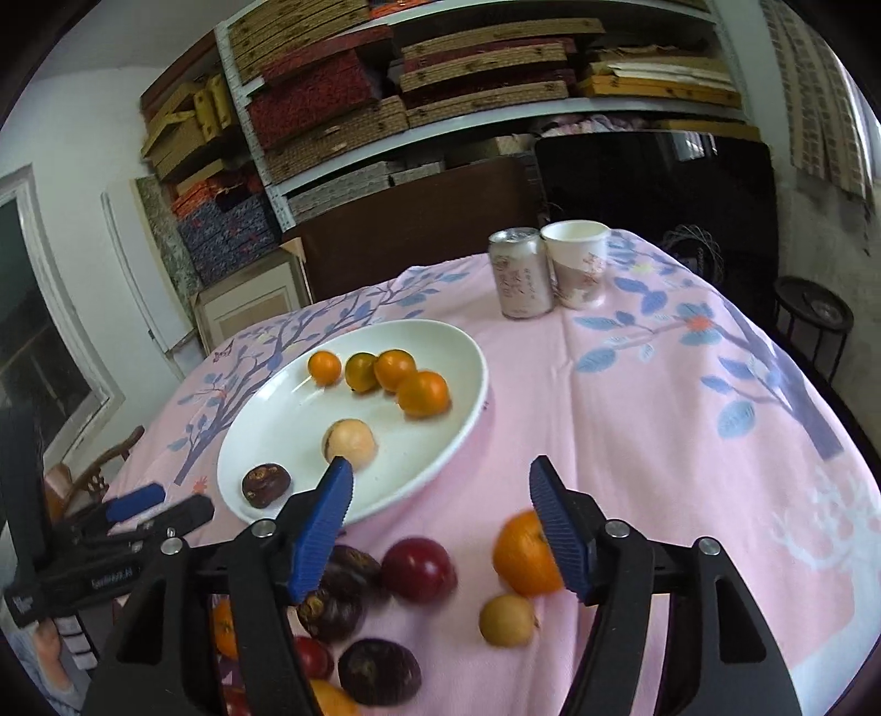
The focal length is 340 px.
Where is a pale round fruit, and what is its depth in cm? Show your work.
Position in the image: (351, 442)
Edges: (324, 434), (377, 451)
Span in the image = sqrt((377 - 324)^2 + (451 - 434)^2) = 56 px
Physical span: about 4.2 cm
Depth = focal length * physical span / span in the image = 340 * 4.2 / 56 = 25.5 cm
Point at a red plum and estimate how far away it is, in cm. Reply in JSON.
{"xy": [420, 571], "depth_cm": 14.7}
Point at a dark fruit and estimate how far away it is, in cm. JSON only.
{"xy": [266, 484], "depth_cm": 22.1}
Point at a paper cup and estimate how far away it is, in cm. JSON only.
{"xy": [575, 264], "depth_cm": 31.0}
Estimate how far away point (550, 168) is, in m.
0.833
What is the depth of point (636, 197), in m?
0.825
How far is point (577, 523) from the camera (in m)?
0.077
